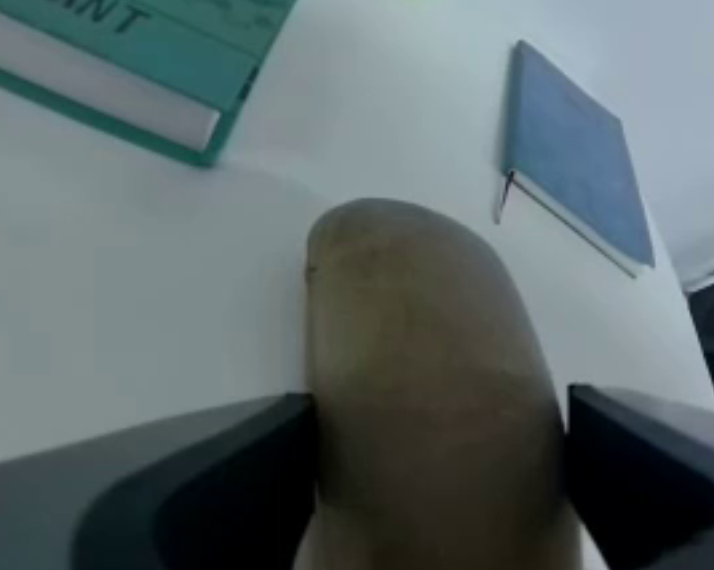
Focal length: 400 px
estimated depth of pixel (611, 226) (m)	0.25
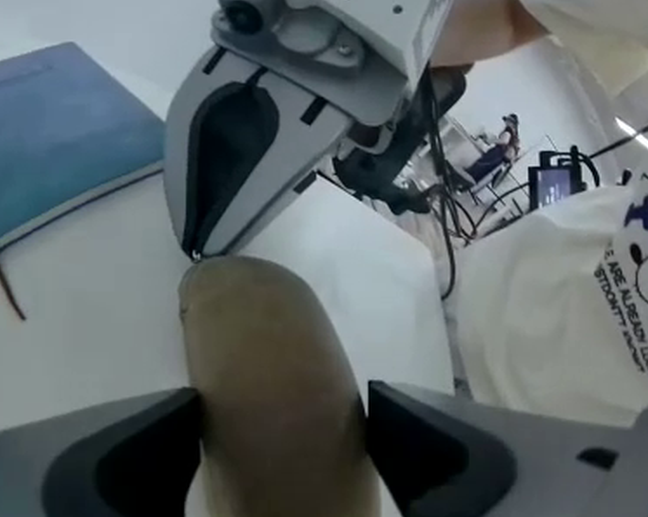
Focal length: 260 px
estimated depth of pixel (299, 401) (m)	0.07
